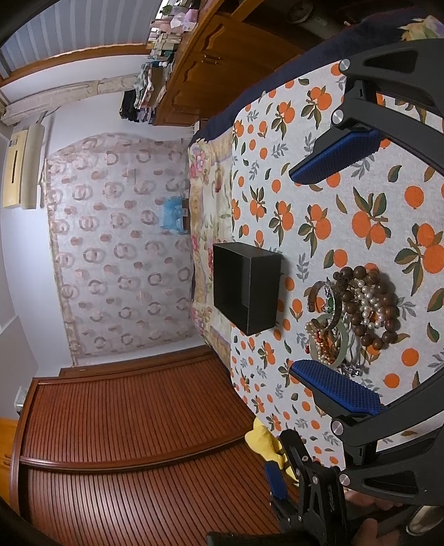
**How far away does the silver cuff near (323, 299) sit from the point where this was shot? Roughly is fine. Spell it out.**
twenty-five centimetres

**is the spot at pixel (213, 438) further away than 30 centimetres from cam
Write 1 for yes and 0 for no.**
1

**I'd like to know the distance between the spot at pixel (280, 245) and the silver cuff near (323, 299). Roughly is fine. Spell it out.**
eleven centimetres

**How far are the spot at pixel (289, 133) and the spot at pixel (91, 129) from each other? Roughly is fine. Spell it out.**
two hundred twenty-six centimetres

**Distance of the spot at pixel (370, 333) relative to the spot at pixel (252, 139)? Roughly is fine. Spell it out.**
thirty-five centimetres

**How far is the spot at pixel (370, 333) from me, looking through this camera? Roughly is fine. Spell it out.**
nineteen centimetres

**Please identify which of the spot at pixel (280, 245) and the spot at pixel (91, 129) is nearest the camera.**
the spot at pixel (280, 245)

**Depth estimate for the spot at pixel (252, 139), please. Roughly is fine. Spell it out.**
thirty-three centimetres

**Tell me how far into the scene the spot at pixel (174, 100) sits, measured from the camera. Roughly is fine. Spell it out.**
one hundred thirty-five centimetres

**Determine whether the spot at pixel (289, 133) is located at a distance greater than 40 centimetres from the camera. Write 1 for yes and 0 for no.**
0

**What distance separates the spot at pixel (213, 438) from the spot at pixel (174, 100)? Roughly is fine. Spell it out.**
two hundred thirty-two centimetres

